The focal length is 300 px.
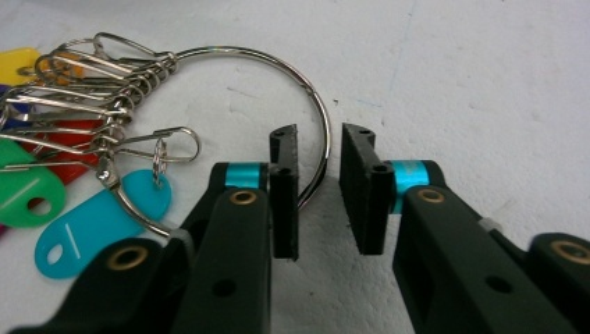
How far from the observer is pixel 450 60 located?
0.430 feet

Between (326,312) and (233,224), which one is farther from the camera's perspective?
(326,312)

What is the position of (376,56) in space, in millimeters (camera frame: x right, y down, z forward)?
(36, -49, 133)

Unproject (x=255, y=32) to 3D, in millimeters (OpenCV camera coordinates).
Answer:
(-18, -63, 142)

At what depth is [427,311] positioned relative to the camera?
5.5 cm

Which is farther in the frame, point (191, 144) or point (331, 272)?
point (191, 144)

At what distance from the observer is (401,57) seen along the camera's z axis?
0.132 meters

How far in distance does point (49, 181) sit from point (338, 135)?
4.03 inches

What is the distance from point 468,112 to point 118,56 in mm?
153

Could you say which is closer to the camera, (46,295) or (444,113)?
(46,295)

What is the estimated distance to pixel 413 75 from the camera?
128 millimetres

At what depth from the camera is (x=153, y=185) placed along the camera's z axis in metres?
0.104

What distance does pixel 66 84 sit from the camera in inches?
4.64

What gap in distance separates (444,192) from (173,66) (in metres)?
0.117

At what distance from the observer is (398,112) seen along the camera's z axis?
12.0 cm

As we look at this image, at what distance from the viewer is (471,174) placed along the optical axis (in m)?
0.108

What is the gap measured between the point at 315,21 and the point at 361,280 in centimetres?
11.7

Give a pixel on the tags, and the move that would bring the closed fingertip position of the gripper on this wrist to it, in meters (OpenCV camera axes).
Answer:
(98,220), offset (-0.075, 0.009, -0.012)
